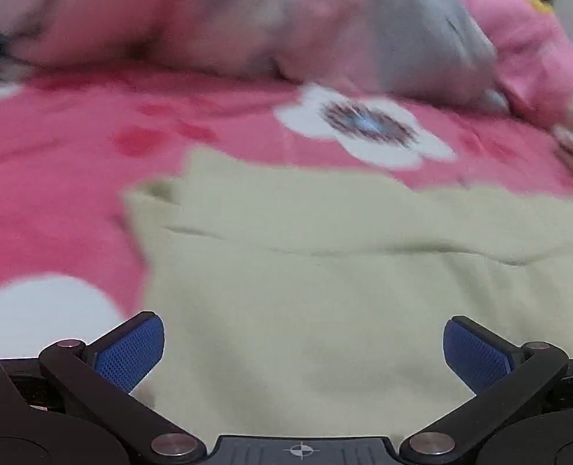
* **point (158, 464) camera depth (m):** 0.06
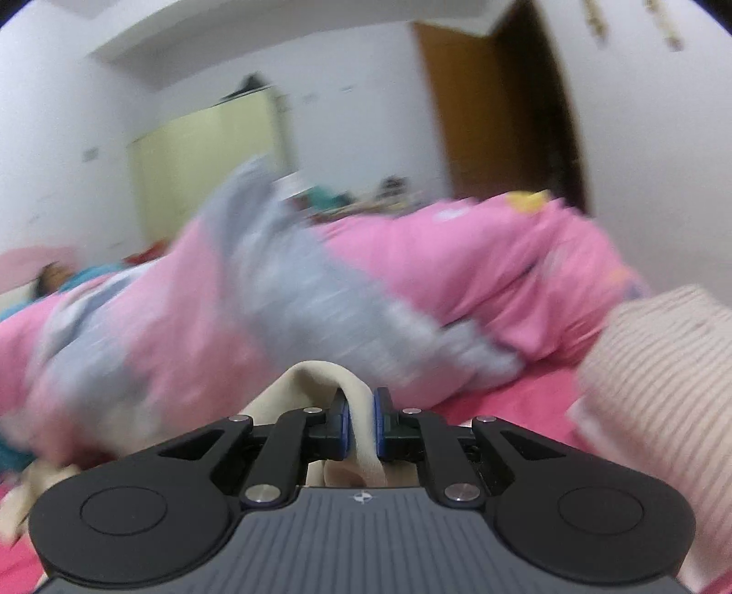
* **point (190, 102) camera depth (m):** 1.96
